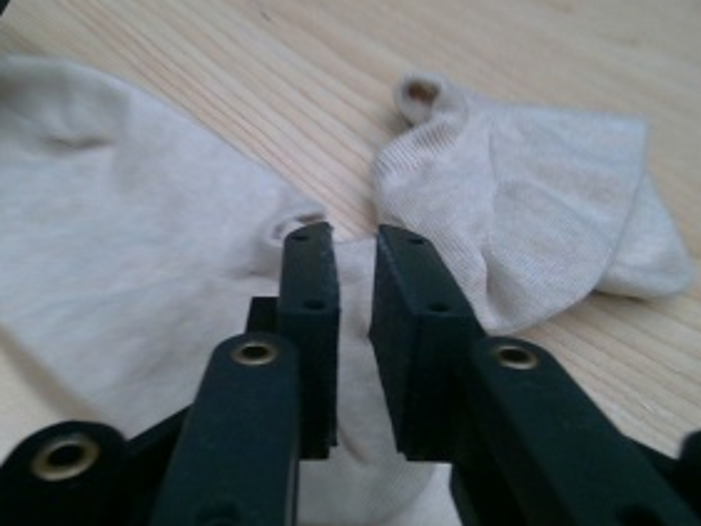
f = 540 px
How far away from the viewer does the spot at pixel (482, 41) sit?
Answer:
9.2 inches
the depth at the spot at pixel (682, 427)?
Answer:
5.9 inches
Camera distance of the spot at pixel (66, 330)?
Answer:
5.1 inches
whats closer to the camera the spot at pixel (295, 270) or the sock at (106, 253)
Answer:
the spot at pixel (295, 270)
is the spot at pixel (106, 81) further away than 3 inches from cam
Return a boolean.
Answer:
true
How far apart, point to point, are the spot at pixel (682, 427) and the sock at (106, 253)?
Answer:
6.3 inches
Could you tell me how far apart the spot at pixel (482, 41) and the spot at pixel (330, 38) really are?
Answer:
2.6 inches
